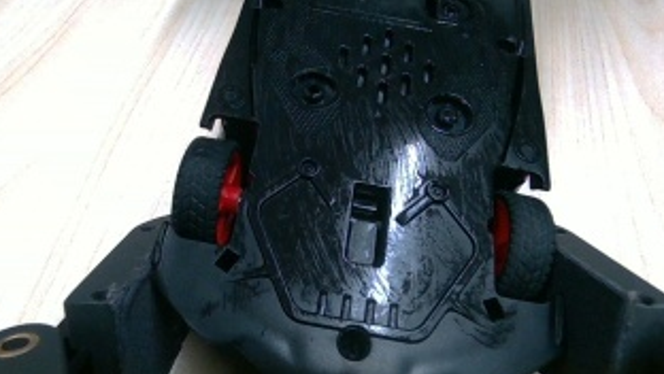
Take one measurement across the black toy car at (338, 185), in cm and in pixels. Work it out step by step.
Actual span ≈ 6.3 cm
Edge pixels: (177, 185), (548, 185)
Span in pixels = 548 − 177 = 371 px
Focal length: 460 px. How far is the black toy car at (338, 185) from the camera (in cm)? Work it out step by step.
Distance = focal length × actual span / span in pixels = 460 × 6.3 / 371 = 7.8 cm
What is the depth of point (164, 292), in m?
0.07
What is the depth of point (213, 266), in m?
0.07
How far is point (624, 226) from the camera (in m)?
0.12
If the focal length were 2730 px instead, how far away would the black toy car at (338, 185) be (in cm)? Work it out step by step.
Distance = focal length × actual span / span in pixels = 2730 × 6.3 / 371 = 46.4 cm
